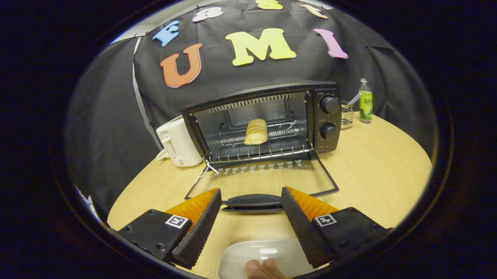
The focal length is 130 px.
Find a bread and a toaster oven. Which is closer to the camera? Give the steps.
Bread: at (256, 138), depth ~ 25.4 cm
Toaster oven: at (249, 169), depth ~ 29.3 cm
Depths: 25.4 < 29.3
Answer: bread
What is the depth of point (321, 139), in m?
0.235
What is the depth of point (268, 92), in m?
0.200
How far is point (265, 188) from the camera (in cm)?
23.1
